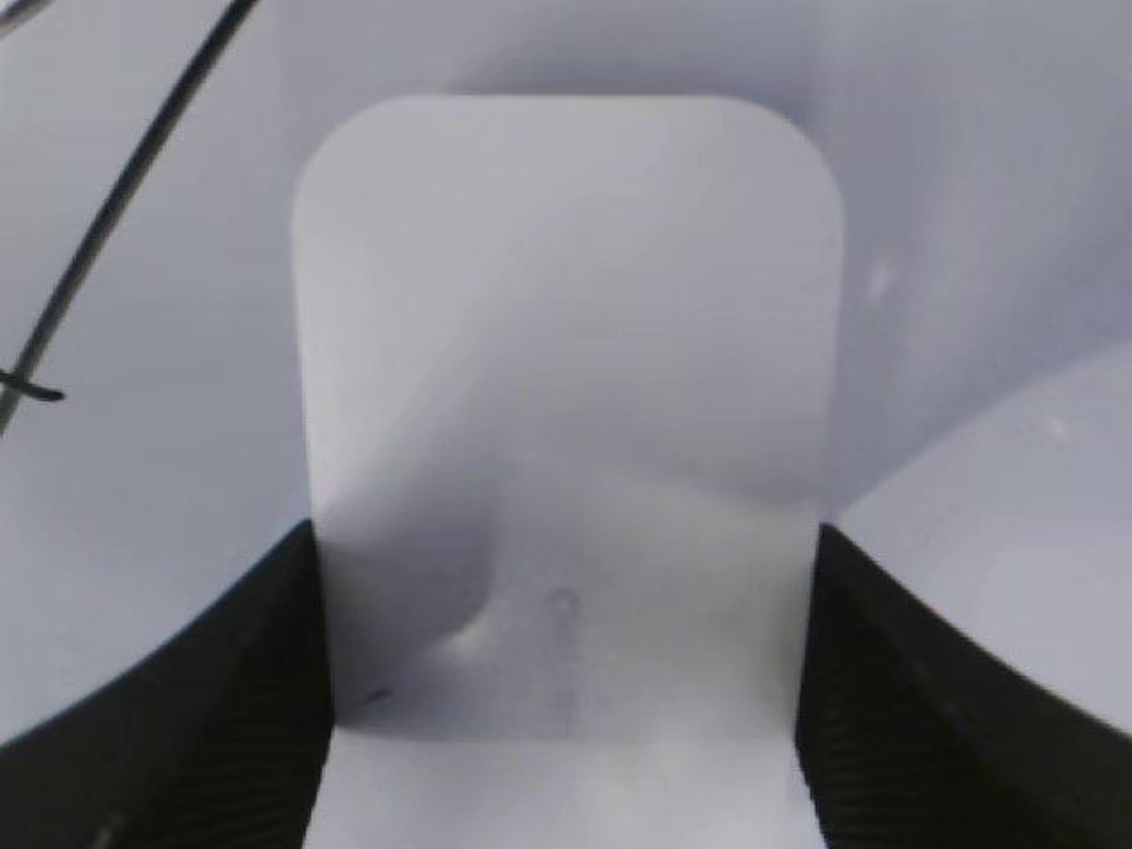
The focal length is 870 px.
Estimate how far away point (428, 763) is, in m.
0.118
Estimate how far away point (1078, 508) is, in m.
0.144
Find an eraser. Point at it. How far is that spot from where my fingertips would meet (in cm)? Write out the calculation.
Where the fingertips would meet: at (561, 574), depth ≈ 12.1 cm
Eraser: at (566, 407), depth ≈ 10.2 cm
Forward = object depth − fingertip depth = 10.2 − 12.1 = -1.9 cm
Right of the fingertips ≈ 0.1 cm
Down from the fingertips ≈ -2.4 cm
Straight-line distance = √(forward² + right² + down²) = √((-1.9)² + 0.1² + (-2.4)²) = 3.1 cm
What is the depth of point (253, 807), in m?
0.084
